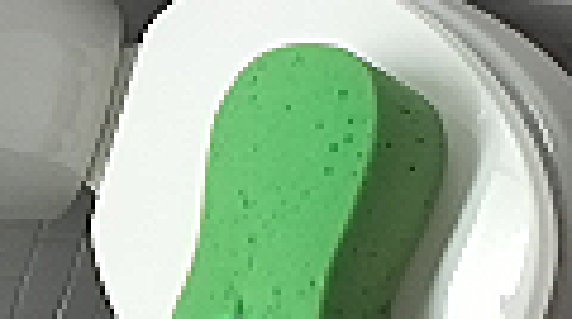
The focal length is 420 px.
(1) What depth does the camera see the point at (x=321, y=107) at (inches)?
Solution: 7.3 in
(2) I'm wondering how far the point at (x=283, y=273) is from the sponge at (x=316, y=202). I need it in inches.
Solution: 1.4 in
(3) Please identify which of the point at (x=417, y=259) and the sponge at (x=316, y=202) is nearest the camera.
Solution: the sponge at (x=316, y=202)
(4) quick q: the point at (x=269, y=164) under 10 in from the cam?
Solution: yes
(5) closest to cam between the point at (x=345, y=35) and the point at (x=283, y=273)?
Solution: the point at (x=283, y=273)
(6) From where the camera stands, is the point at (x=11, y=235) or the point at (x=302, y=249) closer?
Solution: the point at (x=302, y=249)
